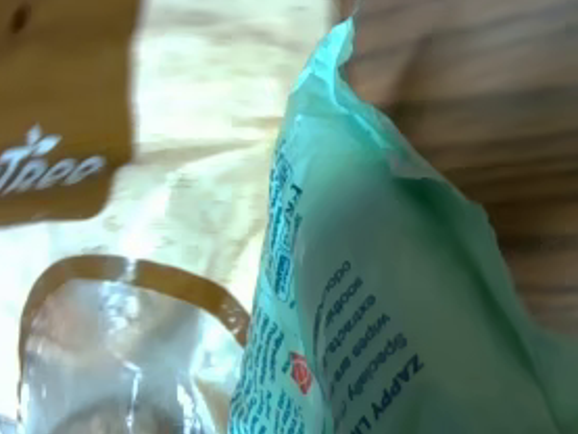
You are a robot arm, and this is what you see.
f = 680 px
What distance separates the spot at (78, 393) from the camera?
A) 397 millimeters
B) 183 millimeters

B

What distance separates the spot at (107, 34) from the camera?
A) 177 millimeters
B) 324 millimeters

A

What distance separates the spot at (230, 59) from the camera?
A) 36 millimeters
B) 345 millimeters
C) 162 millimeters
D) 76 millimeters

C

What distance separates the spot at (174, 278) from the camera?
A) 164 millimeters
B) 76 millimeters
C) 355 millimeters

A

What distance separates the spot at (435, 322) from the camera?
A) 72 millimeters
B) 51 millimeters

A

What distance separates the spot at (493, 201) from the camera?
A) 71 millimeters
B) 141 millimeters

B

